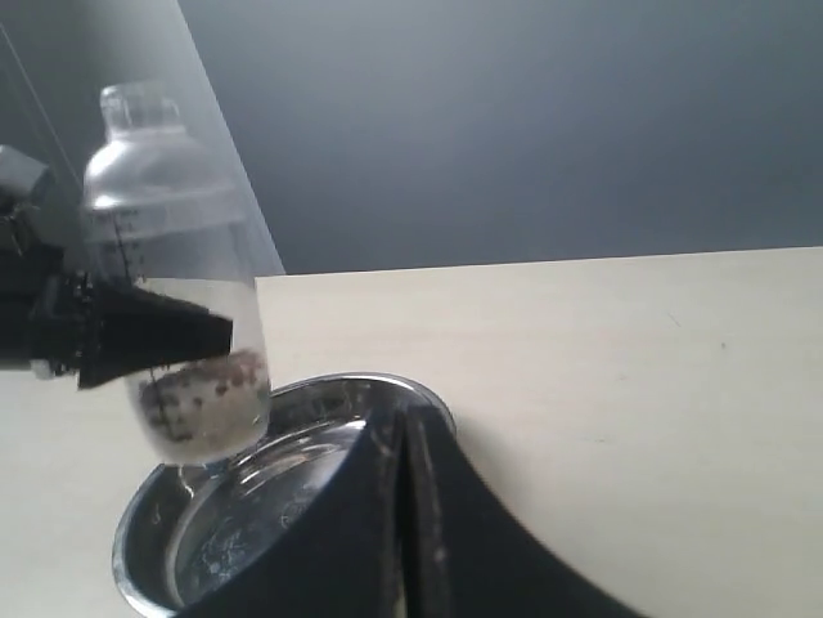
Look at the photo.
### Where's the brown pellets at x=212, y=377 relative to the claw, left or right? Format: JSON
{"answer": "left"}

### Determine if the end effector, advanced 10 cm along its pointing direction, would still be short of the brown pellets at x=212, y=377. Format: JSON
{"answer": true}

